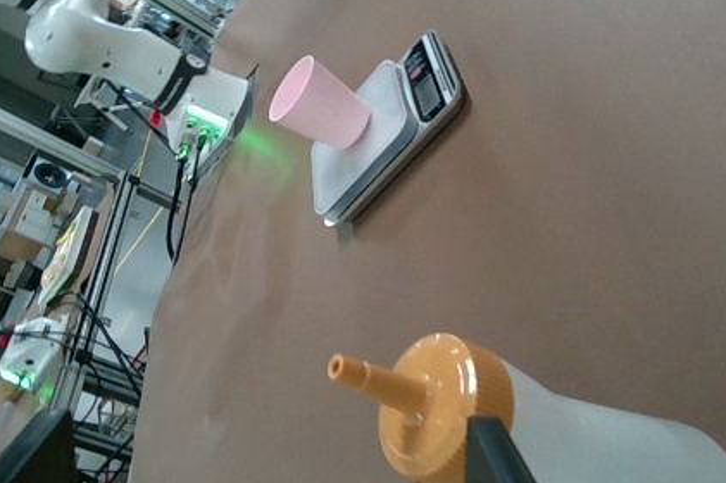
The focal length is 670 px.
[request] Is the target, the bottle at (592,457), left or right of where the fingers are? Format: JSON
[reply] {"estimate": "right"}
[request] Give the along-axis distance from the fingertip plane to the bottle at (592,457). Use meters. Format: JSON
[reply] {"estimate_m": 0.102}
